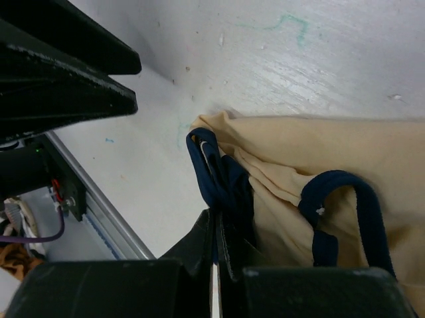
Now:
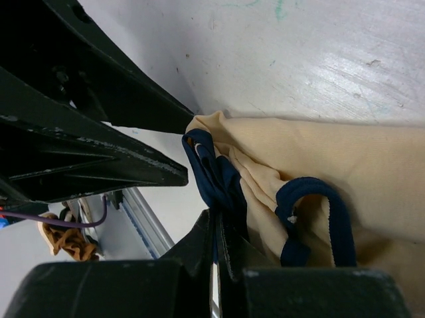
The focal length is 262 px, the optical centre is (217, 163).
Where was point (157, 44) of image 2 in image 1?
[148, 52]
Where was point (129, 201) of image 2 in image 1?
[94, 209]
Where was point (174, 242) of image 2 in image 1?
[154, 253]
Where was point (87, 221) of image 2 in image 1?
[32, 234]
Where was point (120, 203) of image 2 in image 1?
[83, 215]
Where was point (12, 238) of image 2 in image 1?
out of view
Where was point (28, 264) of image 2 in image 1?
out of view
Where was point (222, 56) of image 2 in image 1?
[231, 73]
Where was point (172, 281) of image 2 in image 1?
on the gripper
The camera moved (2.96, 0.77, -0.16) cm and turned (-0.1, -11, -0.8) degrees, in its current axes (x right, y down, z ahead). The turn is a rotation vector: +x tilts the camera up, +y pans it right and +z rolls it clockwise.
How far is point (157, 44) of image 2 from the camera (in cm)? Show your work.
Same point in image 1: (148, 52)
Lens distortion: small
Corrected for the turn = (148, 52) rotated by (0.1, 11, 0.8) degrees = (201, 54)
Parallax in x = 201 - 157 = 44 px
Pixels from centre = 201 - 217 = -16 px
Depth = (focal length * move right - pixels from centre * move ahead) / parallax = (262 * 2.96 - (-16) * (-0.16)) / 44 = (775.52 - 2.56) / 44 = 772.96 / 44 = 17.6 cm
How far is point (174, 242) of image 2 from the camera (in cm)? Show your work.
Same point in image 1: (154, 253)
Lens distortion: small
Corrected for the turn = (154, 253) rotated by (0.1, 11, 0.8) degrees = (204, 250)
Parallax in x = 204 - 174 = 30 px
Pixels from centre = 204 - 217 = -13 px
Depth = (focal length * move right - pixels from centre * move ahead) / parallax = (262 * 2.96 - (-13) * (-0.16)) / 30 = (775.52 - 2.08) / 30 = 773.44 / 30 = 25.8 cm
